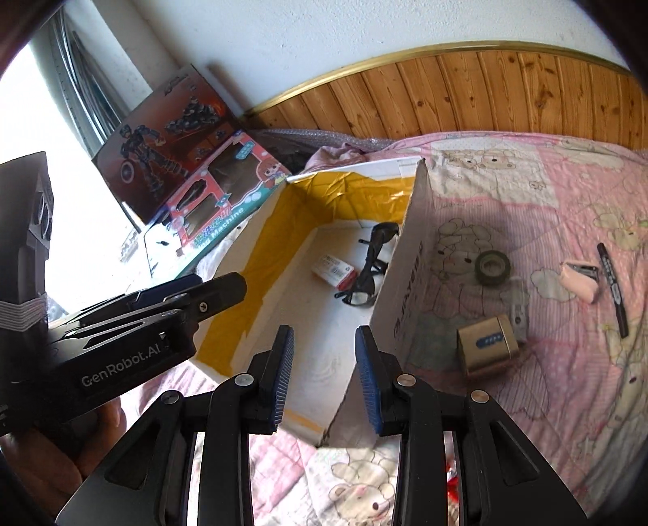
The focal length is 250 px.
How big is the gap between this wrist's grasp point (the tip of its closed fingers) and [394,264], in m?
0.082

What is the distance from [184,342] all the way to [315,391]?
21.9 cm

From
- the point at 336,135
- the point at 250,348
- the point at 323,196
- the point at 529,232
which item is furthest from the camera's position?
the point at 336,135

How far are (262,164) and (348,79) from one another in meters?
0.301

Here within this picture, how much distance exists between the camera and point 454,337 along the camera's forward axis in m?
0.231

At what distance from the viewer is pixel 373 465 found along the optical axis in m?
0.181

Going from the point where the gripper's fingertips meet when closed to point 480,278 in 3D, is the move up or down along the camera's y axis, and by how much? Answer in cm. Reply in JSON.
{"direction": "up", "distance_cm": 2.5}

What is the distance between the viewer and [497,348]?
0.539 feet

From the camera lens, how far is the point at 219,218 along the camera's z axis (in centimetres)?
55.2

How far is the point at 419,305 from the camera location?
25.4 centimetres

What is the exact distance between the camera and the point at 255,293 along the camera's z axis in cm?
35.6

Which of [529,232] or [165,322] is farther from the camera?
[529,232]

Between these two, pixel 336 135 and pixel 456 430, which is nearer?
pixel 456 430

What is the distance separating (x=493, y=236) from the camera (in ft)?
0.922

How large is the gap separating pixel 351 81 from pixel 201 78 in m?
0.456

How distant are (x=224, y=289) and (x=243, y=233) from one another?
0.216 meters

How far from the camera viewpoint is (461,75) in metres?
0.336

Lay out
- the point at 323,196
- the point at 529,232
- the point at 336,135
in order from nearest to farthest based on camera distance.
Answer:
the point at 529,232, the point at 323,196, the point at 336,135

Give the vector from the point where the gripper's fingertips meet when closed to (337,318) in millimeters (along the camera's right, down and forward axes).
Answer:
(21, 29, 188)

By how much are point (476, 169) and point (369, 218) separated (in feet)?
0.782

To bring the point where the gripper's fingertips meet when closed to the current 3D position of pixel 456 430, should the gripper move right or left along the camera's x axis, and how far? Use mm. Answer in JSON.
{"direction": "right", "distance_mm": 45}

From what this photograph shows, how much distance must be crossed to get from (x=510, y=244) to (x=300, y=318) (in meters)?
0.309

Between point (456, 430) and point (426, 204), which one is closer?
point (456, 430)

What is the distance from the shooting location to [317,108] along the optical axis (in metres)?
0.568

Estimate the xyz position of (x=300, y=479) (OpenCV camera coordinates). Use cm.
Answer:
(-2.1, 22.5, 19.5)

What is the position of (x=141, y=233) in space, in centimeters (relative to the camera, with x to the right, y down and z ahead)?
(-57.7, -11.1, 64.7)

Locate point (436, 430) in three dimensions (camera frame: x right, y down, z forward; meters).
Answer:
(0.033, 0.046, 0.054)
